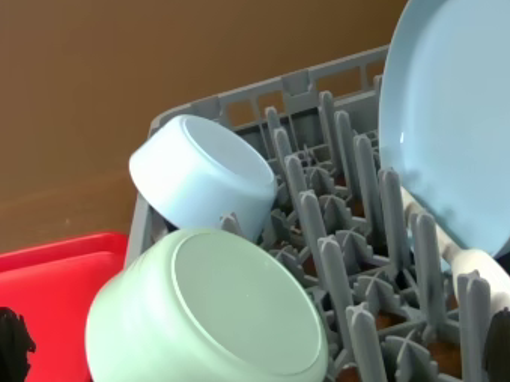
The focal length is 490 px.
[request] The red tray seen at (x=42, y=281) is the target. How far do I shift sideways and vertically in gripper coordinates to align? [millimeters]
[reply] left: 202 millimeters, down: 228 millimeters
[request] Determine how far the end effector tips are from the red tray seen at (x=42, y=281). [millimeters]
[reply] ~424 millimeters
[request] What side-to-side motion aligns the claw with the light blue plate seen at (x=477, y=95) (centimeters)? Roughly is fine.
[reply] right: 13 centimeters
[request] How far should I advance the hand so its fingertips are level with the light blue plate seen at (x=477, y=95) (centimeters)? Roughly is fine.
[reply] ~21 centimeters
